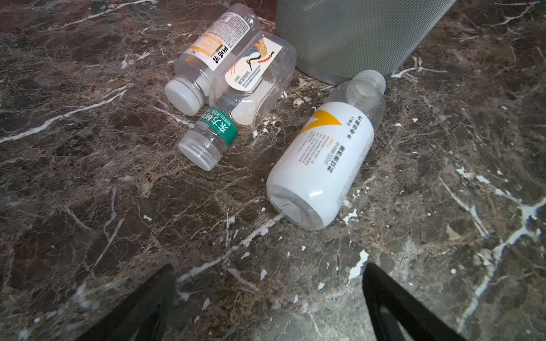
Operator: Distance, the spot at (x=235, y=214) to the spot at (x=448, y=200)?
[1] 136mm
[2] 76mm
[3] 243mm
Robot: [3]
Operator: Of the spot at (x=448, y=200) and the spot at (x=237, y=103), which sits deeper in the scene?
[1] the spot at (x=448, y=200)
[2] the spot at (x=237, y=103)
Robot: [1]
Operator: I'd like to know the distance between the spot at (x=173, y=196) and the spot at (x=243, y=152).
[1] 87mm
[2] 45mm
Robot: [1]
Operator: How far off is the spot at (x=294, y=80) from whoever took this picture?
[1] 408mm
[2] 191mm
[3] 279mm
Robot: [3]
